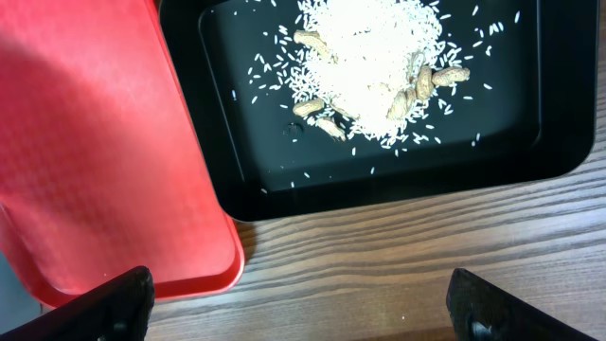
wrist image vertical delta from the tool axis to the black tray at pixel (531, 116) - up by 1.2 centimeters
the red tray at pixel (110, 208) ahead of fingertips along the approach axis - 20.6 centimeters
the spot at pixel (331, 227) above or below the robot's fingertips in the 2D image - above
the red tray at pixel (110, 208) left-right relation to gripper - left
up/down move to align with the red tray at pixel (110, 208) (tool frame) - down by 10.2 centimeters
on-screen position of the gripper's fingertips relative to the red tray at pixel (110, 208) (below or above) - below
